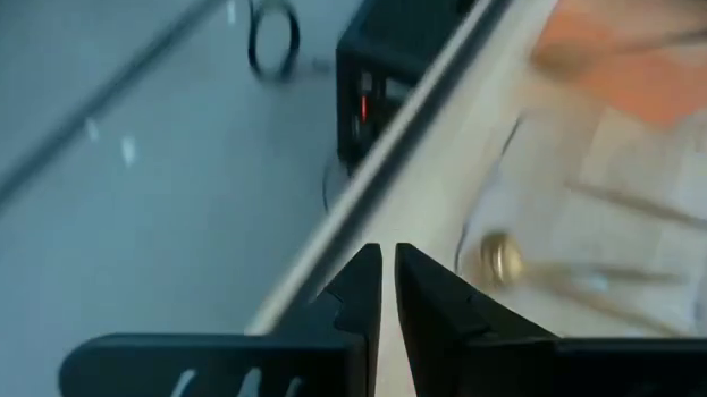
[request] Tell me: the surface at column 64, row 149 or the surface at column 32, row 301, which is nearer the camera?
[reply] the surface at column 32, row 301
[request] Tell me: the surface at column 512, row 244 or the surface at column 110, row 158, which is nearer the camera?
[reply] the surface at column 512, row 244
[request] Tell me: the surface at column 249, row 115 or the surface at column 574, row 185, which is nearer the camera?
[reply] the surface at column 574, row 185
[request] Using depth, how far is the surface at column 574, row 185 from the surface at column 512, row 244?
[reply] 0.123 m
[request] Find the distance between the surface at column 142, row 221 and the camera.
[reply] 1.198 m
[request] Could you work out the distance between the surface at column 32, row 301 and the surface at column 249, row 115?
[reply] 0.885 m
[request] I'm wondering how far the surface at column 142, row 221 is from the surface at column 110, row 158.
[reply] 0.276 m
